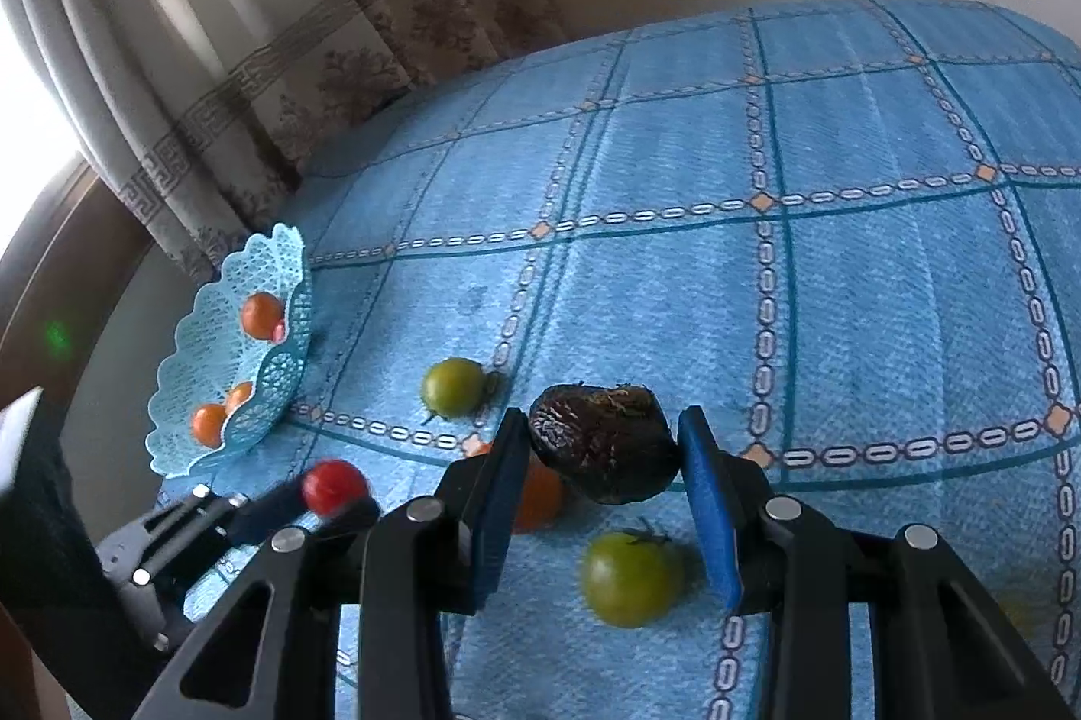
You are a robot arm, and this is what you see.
If the blue patterned cloth near (928,276) were shoved to the left across the picture, would it head toward the edge or the middle? Answer: The middle.
If the arm is centered on the green fruit near (631,579) and needs to be centered on the red tomato near (334,483), does it move right or left in the camera view? Answer: Left.
With the camera turned upside down around its lens axis, which side of the wrinkled dark fruit near (610,442) would the red tomato near (334,483) be on, left or right? Answer: Right.
